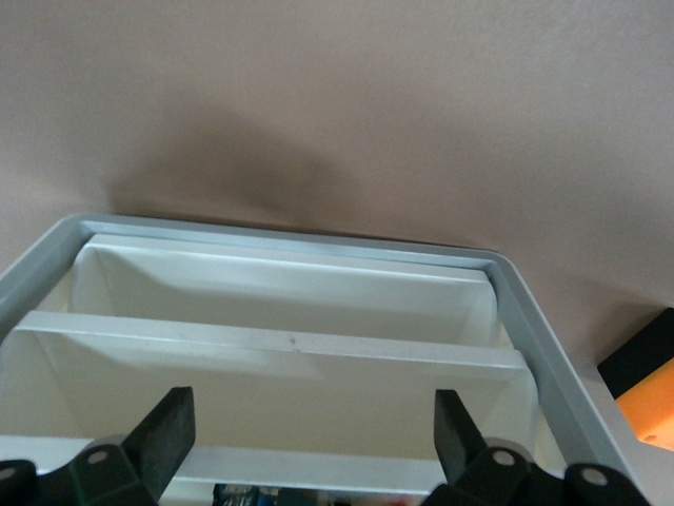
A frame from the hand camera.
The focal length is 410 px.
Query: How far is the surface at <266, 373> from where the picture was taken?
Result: 8.1 in.
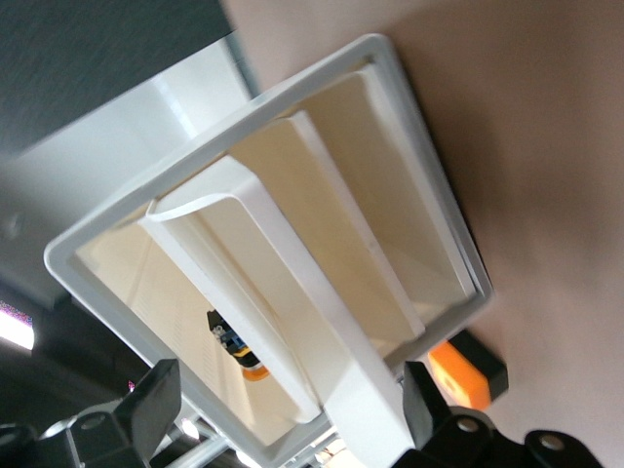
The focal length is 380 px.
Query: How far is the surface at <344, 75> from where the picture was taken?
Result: 11.1 in.
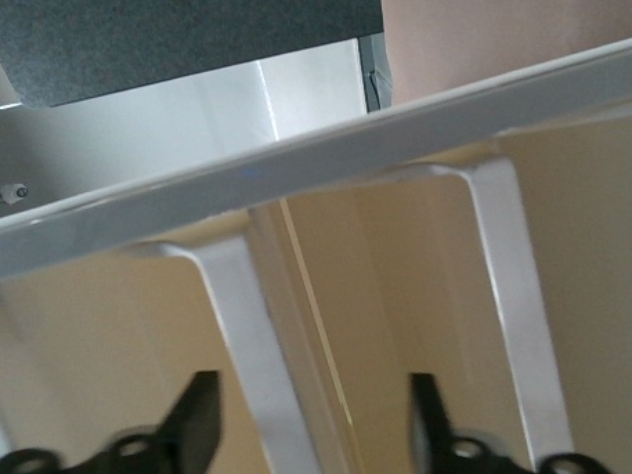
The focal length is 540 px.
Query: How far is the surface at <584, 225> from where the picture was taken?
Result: 8.6 in.
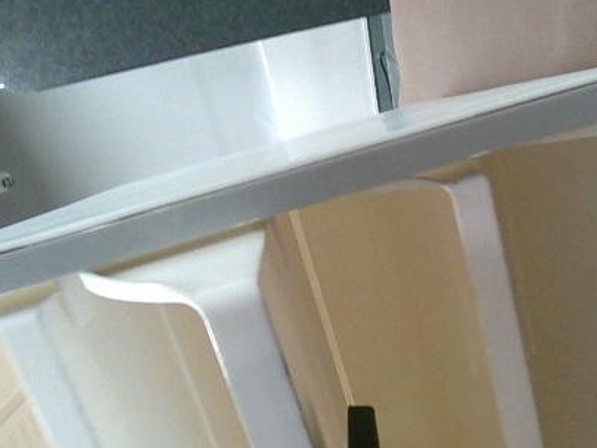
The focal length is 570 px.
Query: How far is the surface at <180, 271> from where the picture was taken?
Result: 5.5 in.
